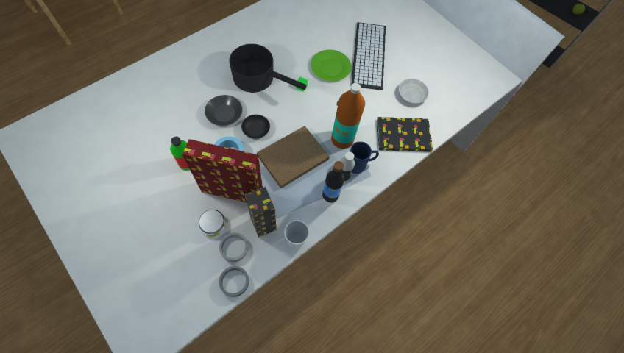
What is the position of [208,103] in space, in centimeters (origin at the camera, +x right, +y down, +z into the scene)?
(-39.8, -28.2, 146.5)

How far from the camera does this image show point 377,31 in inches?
66.61

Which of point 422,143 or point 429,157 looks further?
point 429,157

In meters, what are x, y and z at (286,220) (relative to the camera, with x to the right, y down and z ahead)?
(-0.087, 0.150, 1.307)

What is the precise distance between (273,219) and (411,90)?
828 mm

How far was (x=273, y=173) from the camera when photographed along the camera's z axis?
4.429 feet

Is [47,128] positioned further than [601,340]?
No

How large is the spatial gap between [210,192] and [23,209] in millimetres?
1245

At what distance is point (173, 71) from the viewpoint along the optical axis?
60.95 inches

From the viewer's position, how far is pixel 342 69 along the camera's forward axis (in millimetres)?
1601

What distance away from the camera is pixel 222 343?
1.696 metres

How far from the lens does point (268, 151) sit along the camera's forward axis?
1387mm

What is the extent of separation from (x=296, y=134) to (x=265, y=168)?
0.570 ft

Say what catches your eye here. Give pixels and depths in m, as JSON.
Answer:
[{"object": "mug", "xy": [361, 154], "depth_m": 1.401}, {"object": "bottle", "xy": [178, 151], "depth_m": 1.254}, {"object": "bowl", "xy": [255, 126], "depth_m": 1.455}]

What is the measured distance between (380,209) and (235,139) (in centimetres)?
95.5

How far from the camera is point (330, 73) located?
1590mm

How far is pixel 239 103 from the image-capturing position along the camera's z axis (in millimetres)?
1474
